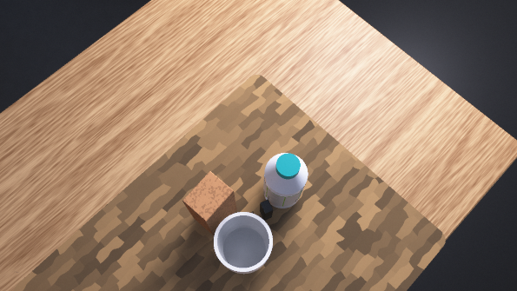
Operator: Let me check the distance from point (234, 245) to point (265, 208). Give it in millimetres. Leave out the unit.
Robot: 79
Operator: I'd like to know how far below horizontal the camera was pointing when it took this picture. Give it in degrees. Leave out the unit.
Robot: 69
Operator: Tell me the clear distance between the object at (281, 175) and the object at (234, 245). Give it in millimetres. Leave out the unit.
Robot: 37
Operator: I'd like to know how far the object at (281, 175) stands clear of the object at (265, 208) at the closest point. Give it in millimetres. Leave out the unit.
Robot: 7
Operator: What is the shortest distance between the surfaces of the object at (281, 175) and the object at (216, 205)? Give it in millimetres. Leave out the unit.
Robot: 45
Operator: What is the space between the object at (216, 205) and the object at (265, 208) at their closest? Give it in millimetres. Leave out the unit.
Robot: 33
